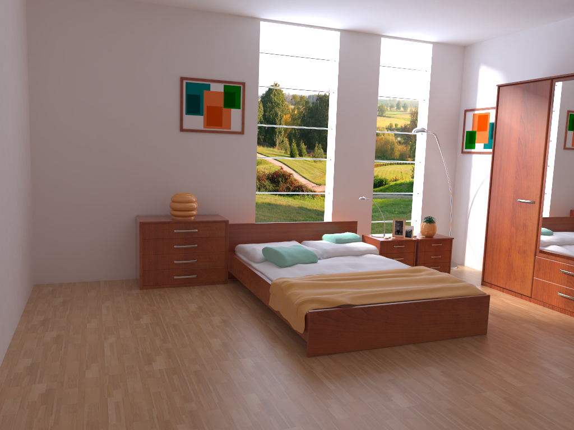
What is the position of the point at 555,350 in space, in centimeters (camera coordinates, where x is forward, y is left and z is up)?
(336, -181, -92)

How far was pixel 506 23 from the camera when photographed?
4.84 m

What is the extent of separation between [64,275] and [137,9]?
2540 mm

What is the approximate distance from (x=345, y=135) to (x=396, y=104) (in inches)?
99.2

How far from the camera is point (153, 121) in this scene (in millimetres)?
4718

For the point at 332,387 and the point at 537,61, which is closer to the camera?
the point at 332,387

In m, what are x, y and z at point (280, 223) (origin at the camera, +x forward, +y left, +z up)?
(5.05, 0.07, -0.09)

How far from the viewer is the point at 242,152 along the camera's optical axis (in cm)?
507

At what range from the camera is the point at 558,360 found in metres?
3.19

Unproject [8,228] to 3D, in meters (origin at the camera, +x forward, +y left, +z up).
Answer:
(3.17, 1.78, -0.08)

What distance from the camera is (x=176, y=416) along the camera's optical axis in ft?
7.76

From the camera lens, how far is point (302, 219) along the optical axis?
25.1ft

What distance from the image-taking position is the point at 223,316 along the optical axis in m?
3.83

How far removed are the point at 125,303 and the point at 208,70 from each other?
2.34m

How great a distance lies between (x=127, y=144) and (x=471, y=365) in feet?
11.4

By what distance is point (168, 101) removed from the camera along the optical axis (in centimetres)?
474

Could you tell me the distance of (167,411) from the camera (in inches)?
94.8

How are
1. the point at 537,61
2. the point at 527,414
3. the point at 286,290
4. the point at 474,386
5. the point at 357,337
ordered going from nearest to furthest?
the point at 527,414 < the point at 474,386 < the point at 357,337 < the point at 286,290 < the point at 537,61

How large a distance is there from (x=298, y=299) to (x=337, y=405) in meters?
0.89

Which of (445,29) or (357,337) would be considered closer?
(357,337)

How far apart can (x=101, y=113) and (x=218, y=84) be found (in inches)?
45.0

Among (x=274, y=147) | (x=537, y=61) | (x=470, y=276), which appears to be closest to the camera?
(x=537, y=61)

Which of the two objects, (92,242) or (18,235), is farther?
(92,242)
